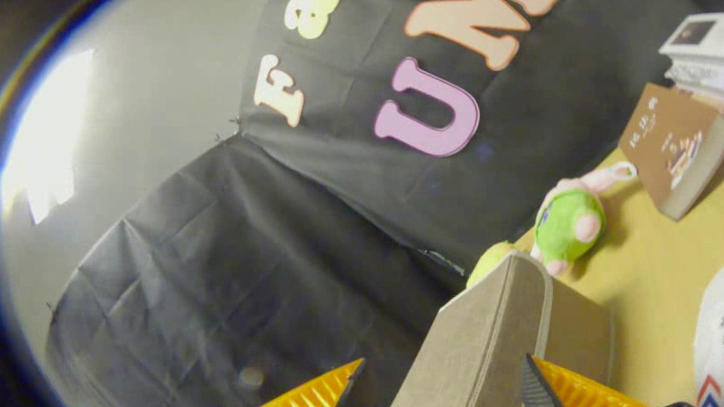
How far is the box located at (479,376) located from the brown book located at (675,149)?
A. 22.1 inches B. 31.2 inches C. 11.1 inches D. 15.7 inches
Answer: D. 15.7 inches
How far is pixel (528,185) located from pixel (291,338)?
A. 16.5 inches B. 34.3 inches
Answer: B. 34.3 inches
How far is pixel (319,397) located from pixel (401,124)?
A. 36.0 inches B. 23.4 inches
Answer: A. 36.0 inches
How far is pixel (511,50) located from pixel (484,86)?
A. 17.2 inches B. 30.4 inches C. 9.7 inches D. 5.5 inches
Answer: D. 5.5 inches
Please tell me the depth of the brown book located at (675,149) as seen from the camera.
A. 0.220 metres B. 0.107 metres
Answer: A. 0.220 metres
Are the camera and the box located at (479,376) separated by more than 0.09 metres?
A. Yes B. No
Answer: A. Yes
